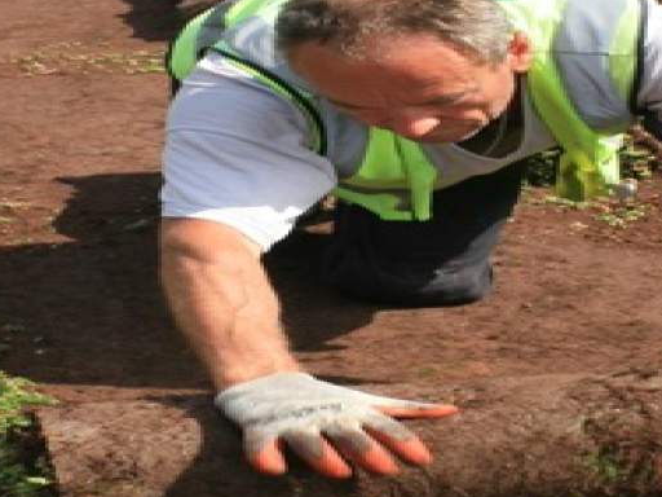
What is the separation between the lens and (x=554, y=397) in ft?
14.3

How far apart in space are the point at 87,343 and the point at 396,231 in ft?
2.88

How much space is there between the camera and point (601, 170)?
17.5 ft

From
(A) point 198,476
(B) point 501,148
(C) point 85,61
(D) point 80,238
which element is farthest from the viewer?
(C) point 85,61

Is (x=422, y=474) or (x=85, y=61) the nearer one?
(x=422, y=474)

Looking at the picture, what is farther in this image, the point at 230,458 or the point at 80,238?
the point at 80,238

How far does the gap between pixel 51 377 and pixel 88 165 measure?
7.19ft

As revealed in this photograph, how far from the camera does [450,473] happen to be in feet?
14.0

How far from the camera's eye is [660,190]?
7.17 metres

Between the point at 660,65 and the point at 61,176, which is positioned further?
the point at 61,176

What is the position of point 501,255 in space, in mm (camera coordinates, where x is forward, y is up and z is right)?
(6448, -21, 499)

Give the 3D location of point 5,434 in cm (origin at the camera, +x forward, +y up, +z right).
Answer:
(479, -40, -70)

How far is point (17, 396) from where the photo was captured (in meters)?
5.11

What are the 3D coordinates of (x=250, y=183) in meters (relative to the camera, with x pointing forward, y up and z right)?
(4.81, 0.14, -0.18)

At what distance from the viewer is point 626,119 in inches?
200

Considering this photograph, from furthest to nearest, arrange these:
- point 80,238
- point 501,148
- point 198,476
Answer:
point 80,238, point 501,148, point 198,476

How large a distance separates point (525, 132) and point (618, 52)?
0.33 meters

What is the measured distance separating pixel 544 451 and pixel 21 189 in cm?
321

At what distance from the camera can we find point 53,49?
9.46 meters

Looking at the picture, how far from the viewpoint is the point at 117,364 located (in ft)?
17.9

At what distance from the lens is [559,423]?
4.31 metres

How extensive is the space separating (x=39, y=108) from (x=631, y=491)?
14.4ft

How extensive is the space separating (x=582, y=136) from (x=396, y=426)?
1.20 meters
